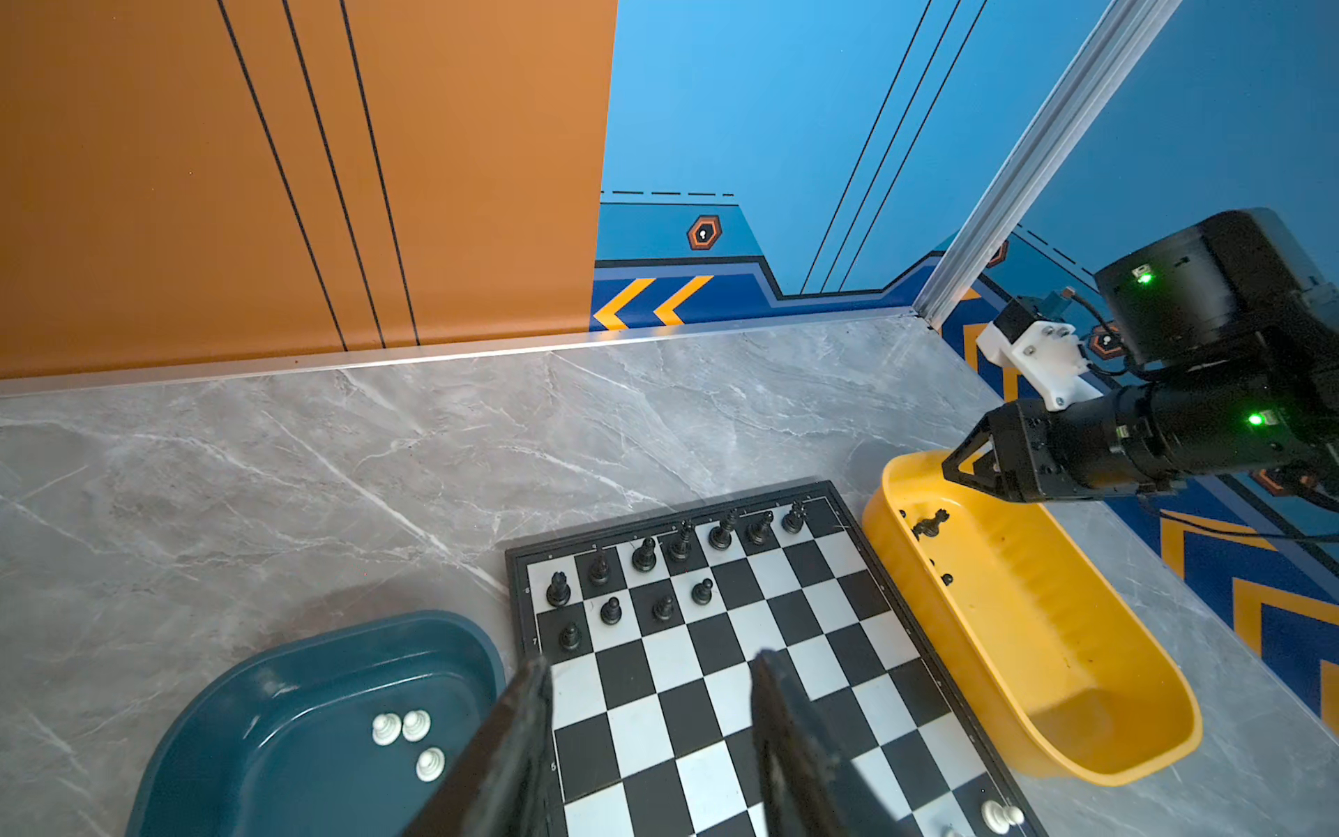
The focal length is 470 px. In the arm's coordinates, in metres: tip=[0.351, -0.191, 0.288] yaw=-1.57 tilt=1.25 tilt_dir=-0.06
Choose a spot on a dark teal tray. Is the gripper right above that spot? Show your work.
Dark teal tray: pixel (267, 762)
Where the gripper would land: (561, 830)
Error right in the picture ≈ -0.175 m
Error up in the picture ≈ 0.028 m
Picture right, in the arm's axes = (cos(yaw), sin(yaw)) = (cos(-1.57), sin(-1.57)) = (0.001, -1.000)
Picture up, in the arm's axes = (-sin(yaw), cos(yaw)) = (1.000, 0.001)
Move = error right × picture right + error up × picture up = -0.175 × (0.001, -1.000) + 0.028 × (1.000, 0.001) = (0.028, 0.175) m
Target = tip + move = (0.351, -0.191) + (0.028, 0.175) = (0.379, -0.016) m
Distance to move = √(0.028² + 0.175²) = 0.177 m
Lined up (within 0.02 m)? 0.177 ≥ 0.02, so no
